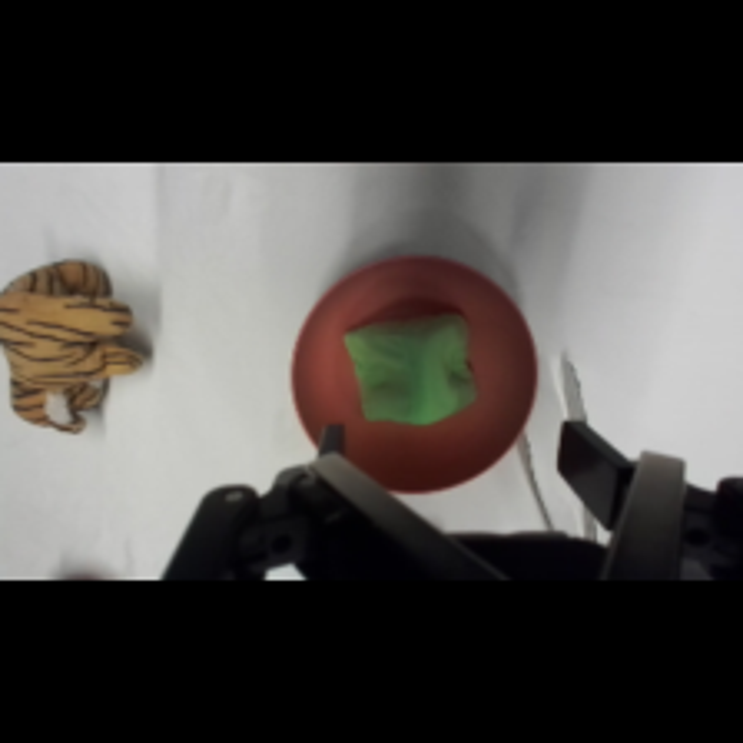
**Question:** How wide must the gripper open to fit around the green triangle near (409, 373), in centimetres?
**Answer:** 9.4 centimetres

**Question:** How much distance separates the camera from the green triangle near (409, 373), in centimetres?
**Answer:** 30.6 centimetres

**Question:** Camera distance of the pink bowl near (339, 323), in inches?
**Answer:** 12.7 inches

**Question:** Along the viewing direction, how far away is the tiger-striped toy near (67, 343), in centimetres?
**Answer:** 28.2 centimetres

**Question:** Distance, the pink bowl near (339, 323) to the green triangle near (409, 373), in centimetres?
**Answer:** 7.0 centimetres

